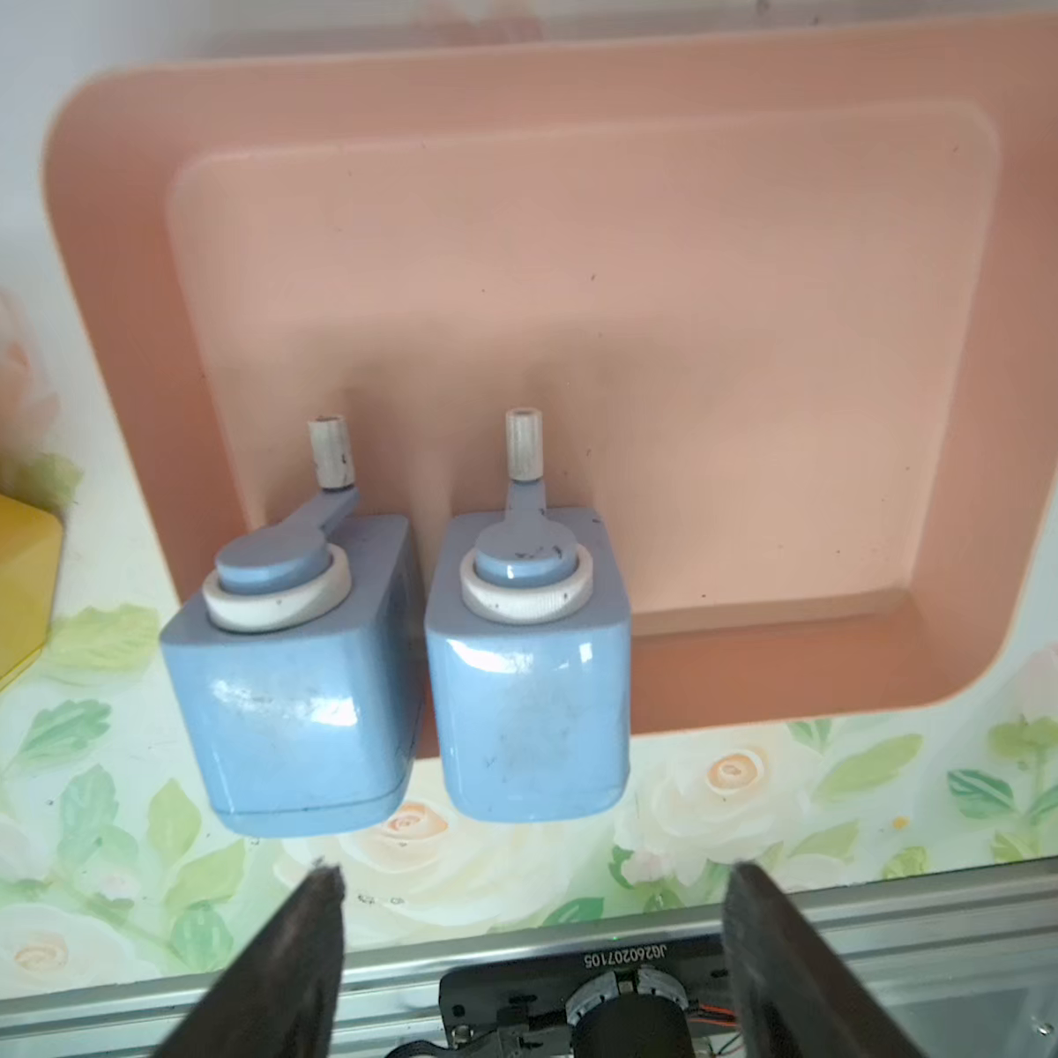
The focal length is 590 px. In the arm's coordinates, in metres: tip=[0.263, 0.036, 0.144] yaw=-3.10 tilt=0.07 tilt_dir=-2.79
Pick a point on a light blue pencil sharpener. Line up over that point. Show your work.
Light blue pencil sharpener: pixel (529, 614)
Where the gripper would land: (524, 669)
Error right in the picture ≈ 0.001 m
Error up in the picture ≈ 0.011 m
Picture right, in the arm's axes = (cos(yaw), sin(yaw)) = (cos(-3.10), sin(-3.10)) = (-0.999, -0.042)
Picture up, in the arm's axes = (-sin(yaw), cos(yaw)) = (0.042, -0.999)
Move = error right × picture right + error up × picture up = 0.001 × (-0.999, -0.042) + 0.011 × (0.042, -0.999) = (-0.001, -0.011) m
Goal = tip + move = (0.263, 0.036) + (-0.001, -0.011) = (0.262, 0.025) m
Distance to move = √((-0.001)² + (-0.011)²) = 0.011 m
Lined up before the move (within 0.02 m)? 0.011 < 0.02, so yes
